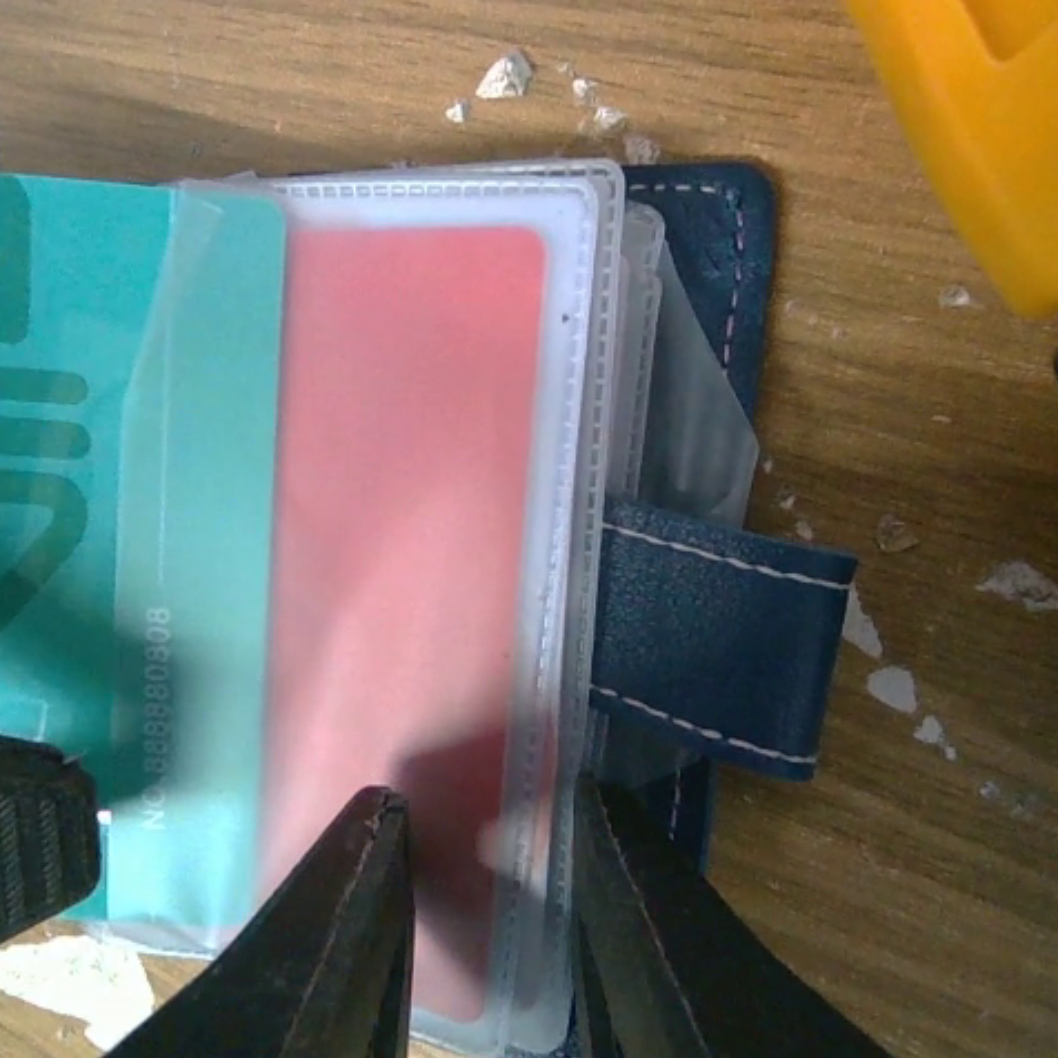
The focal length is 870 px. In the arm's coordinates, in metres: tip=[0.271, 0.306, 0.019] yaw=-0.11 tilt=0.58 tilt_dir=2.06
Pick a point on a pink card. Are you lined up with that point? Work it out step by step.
Pink card: at (410, 323)
Spot straight below the gripper: (494, 835)
Gap right in the picture ≈ -0.005 m
Gap up in the picture ≈ 0.055 m
Picture right, in the arm's axes = (cos(yaw), sin(yaw)) = (cos(-0.11), sin(-0.11)) = (0.994, -0.110)
Picture up, in the arm's axes = (-sin(yaw), cos(yaw)) = (0.110, 0.994)
Move = gap right · picture right + gap up · picture up = -0.005 · (0.994, -0.110) + 0.055 · (0.110, 0.994) = (0.001, 0.055) m
Goal = tip + move = (0.271, 0.306) + (0.001, 0.055) = (0.272, 0.361) m
Length of the move = √(0.001² + 0.055²) = 0.055 m
Lined up (within 0.02 m)? 0.055 ≥ 0.02, so no
